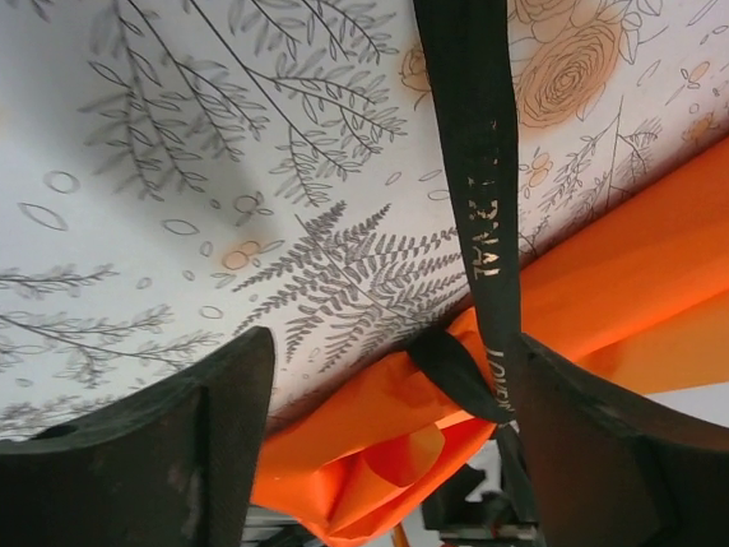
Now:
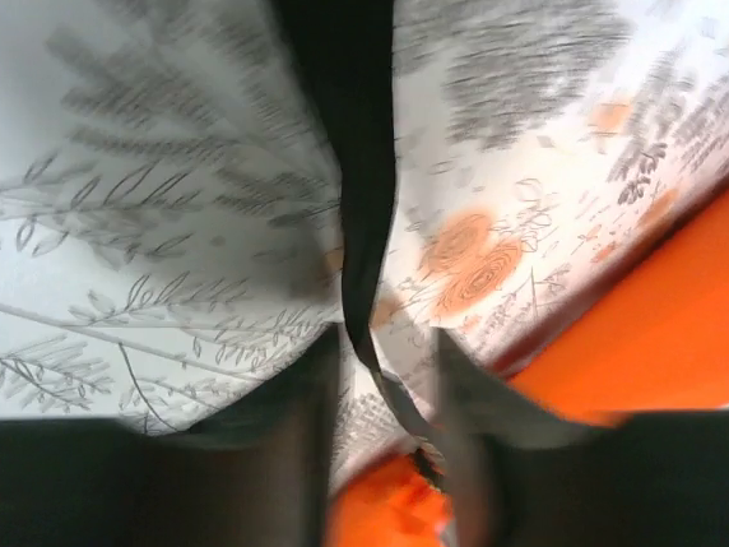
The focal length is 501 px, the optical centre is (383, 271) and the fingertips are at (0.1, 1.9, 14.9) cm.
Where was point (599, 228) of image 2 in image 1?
[705, 70]
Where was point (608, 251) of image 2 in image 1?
[703, 129]
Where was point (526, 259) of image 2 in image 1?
[620, 75]
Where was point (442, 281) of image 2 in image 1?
[524, 46]
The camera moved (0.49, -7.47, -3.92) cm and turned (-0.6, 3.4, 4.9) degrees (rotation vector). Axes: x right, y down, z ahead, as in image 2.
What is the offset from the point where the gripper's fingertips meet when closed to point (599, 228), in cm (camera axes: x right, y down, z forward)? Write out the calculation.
In image 1: (705, 70)
Lens distortion: small
With the camera's turn undone = (705, 70) rotated by (0.6, -3.4, -4.9) degrees = (648, 46)
Parallax in y = 46 - 228 = -182 px
Pixels from centre = 46 - 271 = -225 px
Depth = (focal length * move down - pixels from centre * move ahead) / parallax = (501 * (-7.47) - (-225) * (-3.92)) / (-182) = (-3742.47 - 882) / (-182) = -4624.47 / (-182) = 25.4 cm
Right of the camera = (x - centre x) * depth / focal length = (599 - 383) * 25.4 / 501 = 11.0 cm
Down from the camera = (y - centre y) * depth / focal length = (228 - 271) * 25.4 / 501 = -2.2 cm
Offset = (right, down, depth) - fingertips = (11.0, -2.2, 25.4) - (0.1, 1.9, 14.9) = (10.9, -4.1, 10.5) cm
Is that point where the fingertips would close? no
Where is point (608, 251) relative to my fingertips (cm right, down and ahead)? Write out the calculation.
In image 1: (703, 129)
Lens distortion: small
With the camera's turn undone = (703, 129) rotated by (0.6, -3.4, -4.9) degrees = (651, 104)
Parallax in y = 104 - 251 = -147 px
Pixels from centre = 104 - 271 = -167 px
Depth = (focal length * move down - pixels from centre * move ahead) / parallax = (501 * (-7.47) - (-167) * (-3.92)) / (-147) = (-3742.47 - 654.64) / (-147) = -4397.11 / (-147) = 29.9 cm
Right of the camera = (x - centre x) * depth / focal length = (608 - 383) * 29.9 / 501 = 13.4 cm
Down from the camera = (y - centre y) * depth / focal length = (251 - 271) * 29.9 / 501 = -1.2 cm
Offset = (right, down, depth) - fingertips = (13.4, -1.2, 29.9) - (0.1, 1.9, 14.9) = (13.3, -3.1, 15.0) cm
Is that point where the fingertips would close? no
